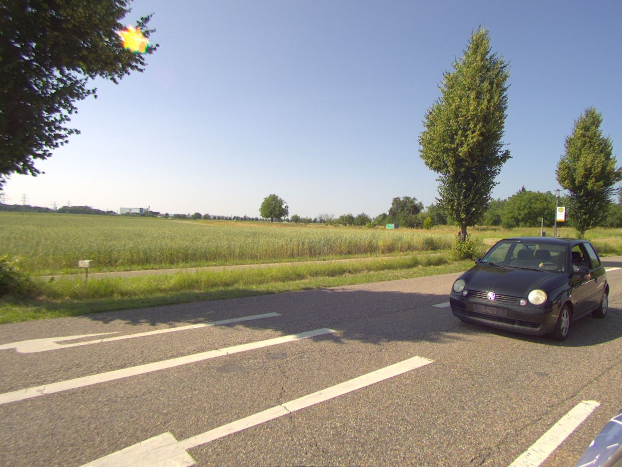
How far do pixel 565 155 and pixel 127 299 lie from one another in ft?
118

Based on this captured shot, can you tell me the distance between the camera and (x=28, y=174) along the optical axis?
27.4 feet

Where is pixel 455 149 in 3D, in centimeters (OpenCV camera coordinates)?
(696, -389, 1848)

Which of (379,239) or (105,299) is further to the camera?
(379,239)

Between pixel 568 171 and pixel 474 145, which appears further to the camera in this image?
pixel 568 171

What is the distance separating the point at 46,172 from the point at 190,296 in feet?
13.9

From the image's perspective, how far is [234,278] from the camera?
37.3ft

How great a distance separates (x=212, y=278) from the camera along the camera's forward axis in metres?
10.7

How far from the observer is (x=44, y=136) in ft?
27.4

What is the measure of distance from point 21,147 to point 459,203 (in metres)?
17.4

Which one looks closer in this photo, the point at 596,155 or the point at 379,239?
the point at 379,239

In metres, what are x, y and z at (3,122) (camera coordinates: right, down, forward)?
(-5.44, -1.90, 6.85)

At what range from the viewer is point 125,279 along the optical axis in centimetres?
1011

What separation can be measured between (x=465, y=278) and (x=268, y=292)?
4593mm

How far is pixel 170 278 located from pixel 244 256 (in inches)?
276

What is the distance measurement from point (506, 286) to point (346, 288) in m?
4.73

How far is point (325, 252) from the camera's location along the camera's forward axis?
68.2 feet

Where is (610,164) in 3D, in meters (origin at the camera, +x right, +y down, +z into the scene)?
(23.79, -5.26, 30.41)

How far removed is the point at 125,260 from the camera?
14.5 m

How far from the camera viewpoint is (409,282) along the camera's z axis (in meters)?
11.1

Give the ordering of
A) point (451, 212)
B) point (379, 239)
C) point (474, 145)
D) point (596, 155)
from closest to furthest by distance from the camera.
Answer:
point (474, 145) < point (451, 212) < point (379, 239) < point (596, 155)

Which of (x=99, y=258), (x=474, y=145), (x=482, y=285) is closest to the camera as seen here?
(x=482, y=285)

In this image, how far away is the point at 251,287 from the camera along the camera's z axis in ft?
32.7
